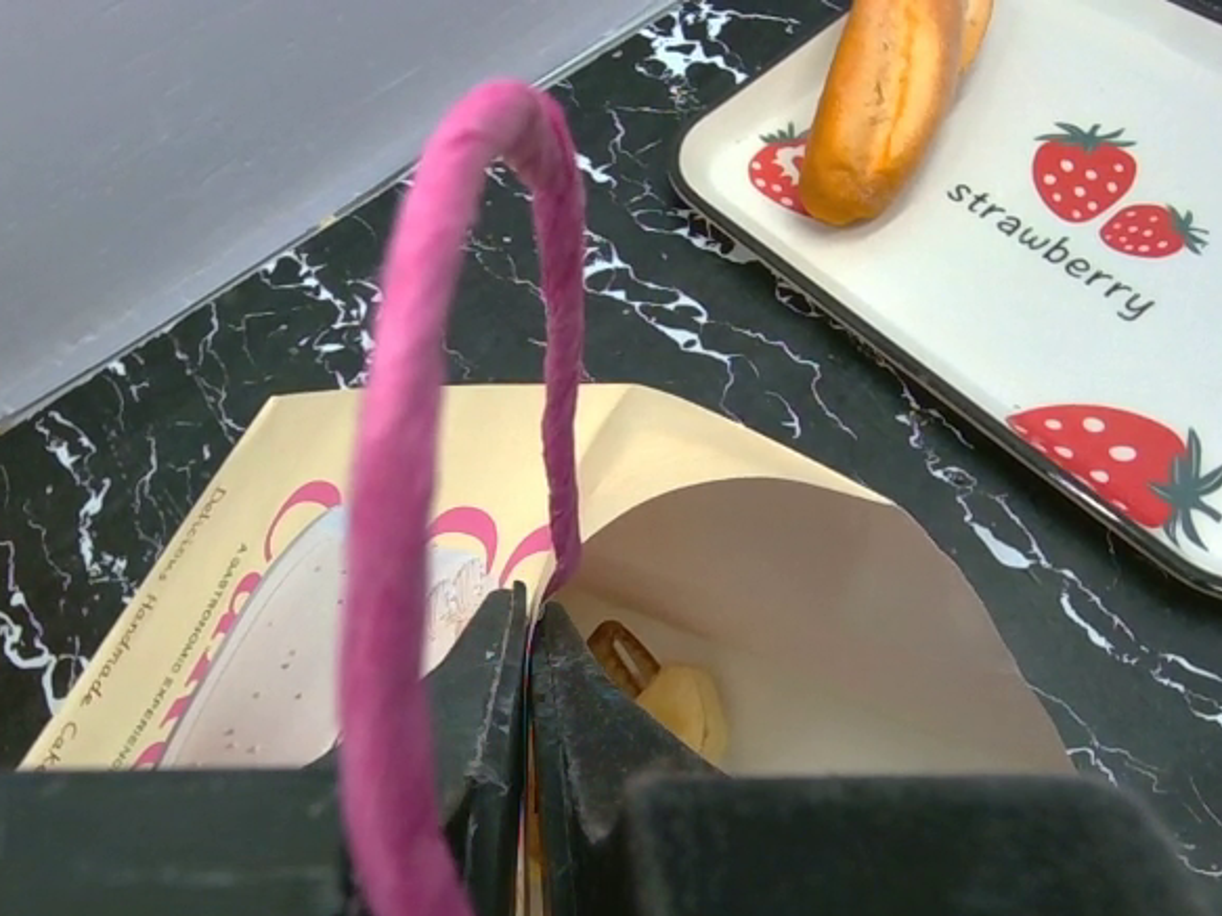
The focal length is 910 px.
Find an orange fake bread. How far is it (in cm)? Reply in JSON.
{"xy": [898, 57], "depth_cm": 41.8}
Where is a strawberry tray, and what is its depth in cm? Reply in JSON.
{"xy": [1139, 271], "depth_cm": 41.1}
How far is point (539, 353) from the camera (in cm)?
45.1
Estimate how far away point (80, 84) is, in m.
0.42
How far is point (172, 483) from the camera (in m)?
0.45
